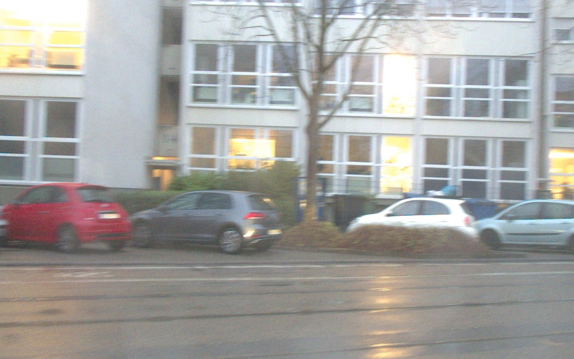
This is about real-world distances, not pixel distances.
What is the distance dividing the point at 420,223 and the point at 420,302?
911 cm

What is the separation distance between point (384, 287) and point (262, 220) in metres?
5.18

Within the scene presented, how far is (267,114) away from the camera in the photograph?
27.2 meters

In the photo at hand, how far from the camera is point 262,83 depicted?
27392mm

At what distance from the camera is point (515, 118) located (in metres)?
28.1

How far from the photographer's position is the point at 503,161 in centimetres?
3245

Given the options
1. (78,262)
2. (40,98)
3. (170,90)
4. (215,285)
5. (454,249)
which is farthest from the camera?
(170,90)

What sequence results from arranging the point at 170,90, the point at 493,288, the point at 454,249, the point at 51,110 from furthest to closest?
1. the point at 170,90
2. the point at 51,110
3. the point at 454,249
4. the point at 493,288

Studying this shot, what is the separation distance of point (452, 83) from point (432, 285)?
20523mm

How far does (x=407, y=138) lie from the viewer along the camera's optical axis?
30.5 m

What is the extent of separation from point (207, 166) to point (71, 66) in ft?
35.7

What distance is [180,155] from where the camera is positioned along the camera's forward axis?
1090 inches

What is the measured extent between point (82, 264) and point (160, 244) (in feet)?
15.2

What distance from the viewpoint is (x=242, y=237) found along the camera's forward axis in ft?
45.7

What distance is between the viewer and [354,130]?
28.6 metres

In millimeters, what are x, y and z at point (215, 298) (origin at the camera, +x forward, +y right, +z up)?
(7871, -952, -1491)

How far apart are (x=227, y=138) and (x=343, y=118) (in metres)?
5.69

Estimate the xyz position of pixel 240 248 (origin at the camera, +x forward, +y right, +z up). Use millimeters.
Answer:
(13970, -1099, -1537)

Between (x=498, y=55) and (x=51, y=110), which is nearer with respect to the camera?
(x=51, y=110)

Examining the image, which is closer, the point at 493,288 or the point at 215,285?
the point at 215,285

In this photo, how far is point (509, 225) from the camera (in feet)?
60.6

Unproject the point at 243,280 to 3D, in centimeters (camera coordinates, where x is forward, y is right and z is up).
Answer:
(955, -70, -155)

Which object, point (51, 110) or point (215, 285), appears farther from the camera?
point (51, 110)
